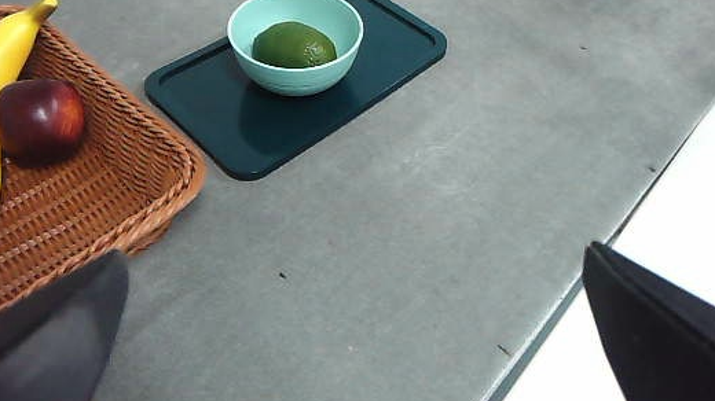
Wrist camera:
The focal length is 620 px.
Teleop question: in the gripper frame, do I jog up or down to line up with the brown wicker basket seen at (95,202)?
down

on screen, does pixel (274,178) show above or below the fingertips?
above

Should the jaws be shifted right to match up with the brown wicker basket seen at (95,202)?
no

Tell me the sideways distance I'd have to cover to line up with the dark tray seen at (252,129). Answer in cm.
9.3 cm to the left

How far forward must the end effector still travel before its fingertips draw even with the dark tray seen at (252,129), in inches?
15.7 in

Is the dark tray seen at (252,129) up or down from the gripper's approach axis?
down

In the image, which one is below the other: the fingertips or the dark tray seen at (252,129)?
the fingertips

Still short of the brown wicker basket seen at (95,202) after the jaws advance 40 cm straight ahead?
no

